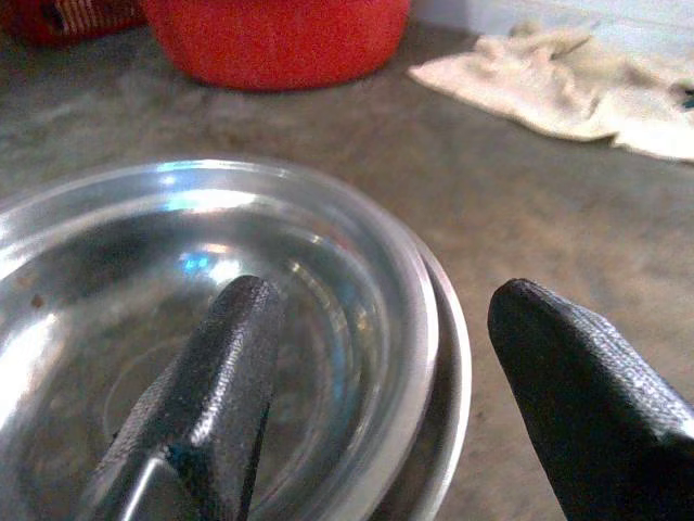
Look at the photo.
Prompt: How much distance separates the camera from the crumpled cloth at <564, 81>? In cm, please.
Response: ~33.5 centimeters

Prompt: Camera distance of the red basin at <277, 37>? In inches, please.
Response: ~11.0 inches

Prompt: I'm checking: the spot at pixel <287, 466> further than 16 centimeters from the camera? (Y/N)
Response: N

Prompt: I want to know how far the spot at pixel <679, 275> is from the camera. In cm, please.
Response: ~20.0 centimeters

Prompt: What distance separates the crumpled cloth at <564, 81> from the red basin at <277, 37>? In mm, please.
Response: ~219 millimeters

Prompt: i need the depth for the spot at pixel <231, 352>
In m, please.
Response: ~0.068 meters

